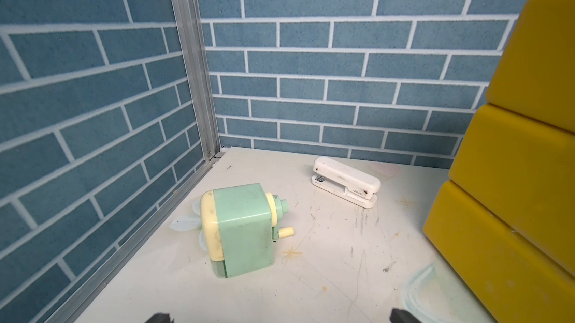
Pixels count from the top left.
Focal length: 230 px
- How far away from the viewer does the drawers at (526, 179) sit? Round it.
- approx. 0.18 metres
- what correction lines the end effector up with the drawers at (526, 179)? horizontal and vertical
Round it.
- right 0.19 metres, up 0.01 metres
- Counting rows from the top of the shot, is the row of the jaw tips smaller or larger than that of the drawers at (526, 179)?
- larger
